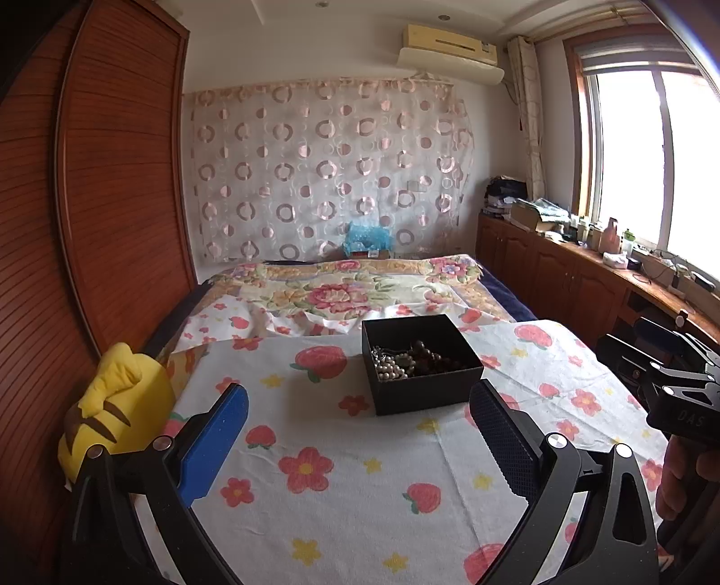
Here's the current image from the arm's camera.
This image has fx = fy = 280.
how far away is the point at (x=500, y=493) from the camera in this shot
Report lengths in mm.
200 millimeters.
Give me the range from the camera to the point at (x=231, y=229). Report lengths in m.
2.00 meters.
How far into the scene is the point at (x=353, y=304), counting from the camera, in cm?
115 centimeters.
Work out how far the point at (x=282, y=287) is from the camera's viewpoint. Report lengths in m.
1.30 meters.
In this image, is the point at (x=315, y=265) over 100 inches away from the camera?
No.
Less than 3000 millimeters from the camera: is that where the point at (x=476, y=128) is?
Yes.
